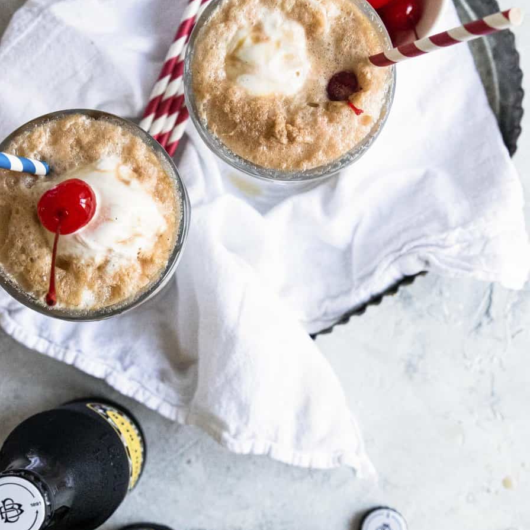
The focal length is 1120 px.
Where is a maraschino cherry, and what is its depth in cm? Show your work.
Pixel: (64, 217)
Edge pixels: (45, 302), (74, 178)
Span in the image = √((74 - 45)² + (302 - 178)²) = 127 px
True span ≈ 5.6 cm
Depth = focal length · true span / span in the image = 1120 · 5.6 / 127 = 49.4 cm
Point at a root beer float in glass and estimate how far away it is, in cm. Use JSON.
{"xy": [287, 76], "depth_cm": 52.7}
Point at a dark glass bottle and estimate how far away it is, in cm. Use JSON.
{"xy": [62, 472], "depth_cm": 54.8}
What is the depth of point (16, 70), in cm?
58.7
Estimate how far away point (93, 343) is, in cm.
59.6
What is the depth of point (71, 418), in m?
0.578
